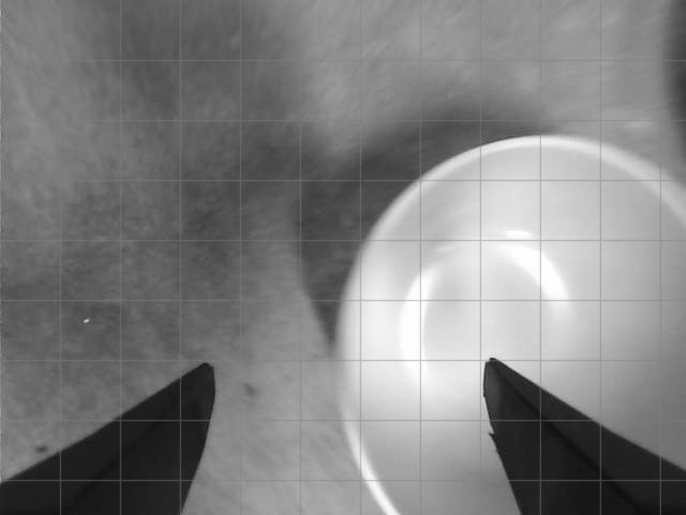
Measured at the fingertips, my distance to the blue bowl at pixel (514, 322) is nine centimetres.
